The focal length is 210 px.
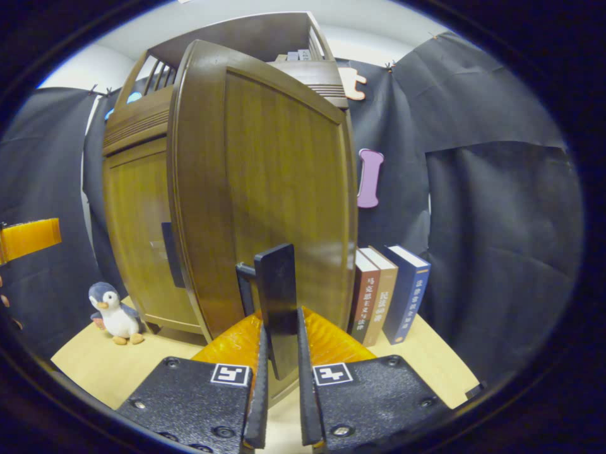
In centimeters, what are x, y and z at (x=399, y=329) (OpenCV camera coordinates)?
(26.3, 29.8, 42.5)

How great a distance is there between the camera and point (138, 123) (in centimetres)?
27.2

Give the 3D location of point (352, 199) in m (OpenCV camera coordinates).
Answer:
(0.082, -0.051, 0.323)

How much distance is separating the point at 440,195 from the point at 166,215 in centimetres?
106.2

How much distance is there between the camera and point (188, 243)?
119 millimetres

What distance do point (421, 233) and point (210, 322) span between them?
1.144m

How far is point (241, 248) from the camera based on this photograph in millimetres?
149

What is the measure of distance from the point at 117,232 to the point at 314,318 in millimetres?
489

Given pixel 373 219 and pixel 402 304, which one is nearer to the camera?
pixel 402 304

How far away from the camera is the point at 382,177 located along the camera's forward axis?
3.144ft

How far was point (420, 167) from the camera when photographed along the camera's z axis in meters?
0.939

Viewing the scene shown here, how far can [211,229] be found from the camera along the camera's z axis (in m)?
0.132

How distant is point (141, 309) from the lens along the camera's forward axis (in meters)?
0.394

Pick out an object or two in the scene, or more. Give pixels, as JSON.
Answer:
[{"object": "toy penguin", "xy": [113, 311]}, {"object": "light wooden tabletop", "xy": [128, 368]}]

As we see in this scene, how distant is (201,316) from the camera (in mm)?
125

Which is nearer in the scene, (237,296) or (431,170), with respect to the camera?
(237,296)

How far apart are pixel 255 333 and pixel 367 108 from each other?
1.154 m

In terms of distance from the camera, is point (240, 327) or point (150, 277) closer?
point (240, 327)
